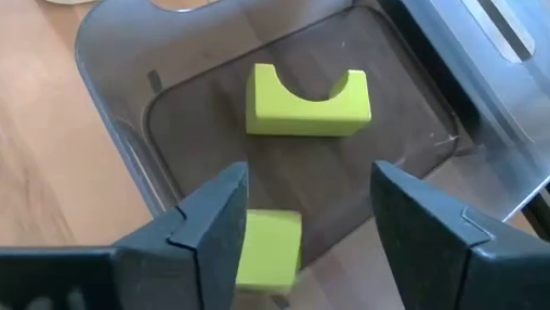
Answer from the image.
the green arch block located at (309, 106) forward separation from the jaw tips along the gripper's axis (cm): 7.2
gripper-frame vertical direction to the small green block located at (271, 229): down
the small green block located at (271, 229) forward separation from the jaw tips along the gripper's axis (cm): 3.2
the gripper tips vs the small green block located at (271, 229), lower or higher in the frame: higher
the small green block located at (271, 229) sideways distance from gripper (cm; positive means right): -1.4
